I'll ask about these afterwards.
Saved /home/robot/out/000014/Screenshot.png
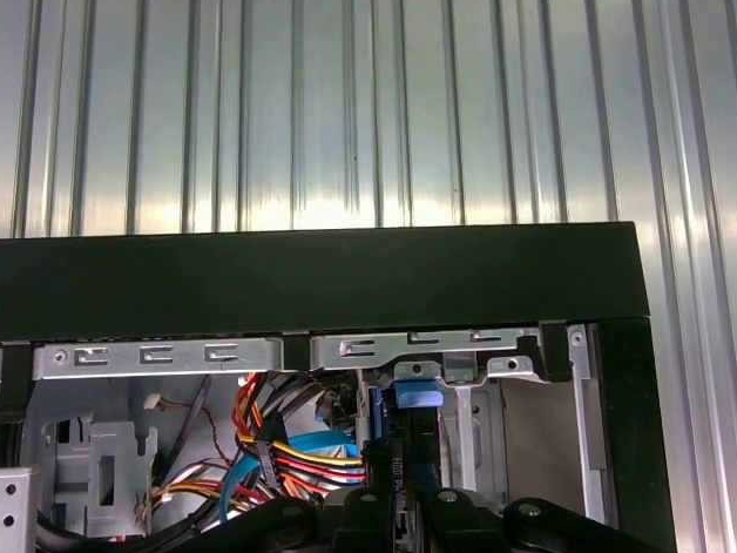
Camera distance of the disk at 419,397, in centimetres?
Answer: Its depth is about 16.8 centimeters.
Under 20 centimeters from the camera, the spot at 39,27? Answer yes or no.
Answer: no
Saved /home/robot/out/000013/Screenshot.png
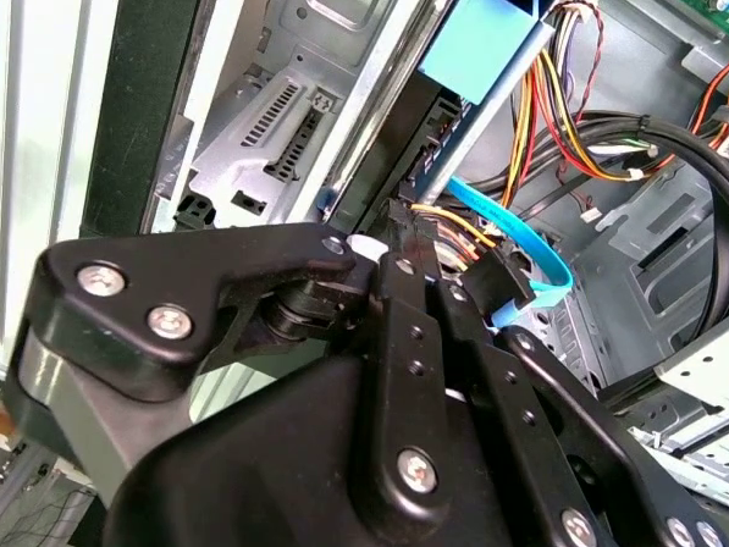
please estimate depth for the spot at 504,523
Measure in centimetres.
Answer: The spot at 504,523 sits about 7.2 centimeters away.
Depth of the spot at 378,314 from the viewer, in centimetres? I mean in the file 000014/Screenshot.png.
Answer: Approximately 16.0 centimeters.
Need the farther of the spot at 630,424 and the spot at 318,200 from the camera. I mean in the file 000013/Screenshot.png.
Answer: The spot at 630,424, by depth.
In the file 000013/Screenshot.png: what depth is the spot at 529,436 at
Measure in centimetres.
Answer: The depth is 8.1 centimeters.
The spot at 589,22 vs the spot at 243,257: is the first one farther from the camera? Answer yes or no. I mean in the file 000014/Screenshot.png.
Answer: yes
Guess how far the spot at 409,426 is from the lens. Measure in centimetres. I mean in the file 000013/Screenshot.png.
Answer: It's roughly 7.0 centimeters from the lens.
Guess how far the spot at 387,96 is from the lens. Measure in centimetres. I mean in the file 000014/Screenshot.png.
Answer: That's 36.1 centimeters.
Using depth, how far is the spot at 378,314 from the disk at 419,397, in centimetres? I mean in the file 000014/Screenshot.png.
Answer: About 3.5 centimeters.
